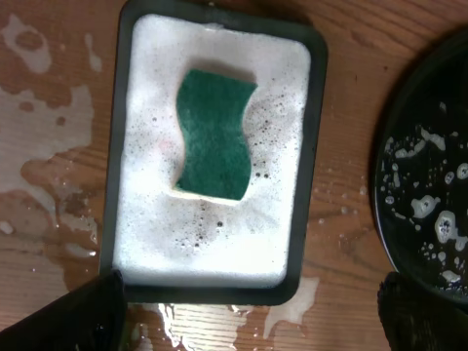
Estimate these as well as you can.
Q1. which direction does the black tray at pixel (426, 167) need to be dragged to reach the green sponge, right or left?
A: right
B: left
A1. B

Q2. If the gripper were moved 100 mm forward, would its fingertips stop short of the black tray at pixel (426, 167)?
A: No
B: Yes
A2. B

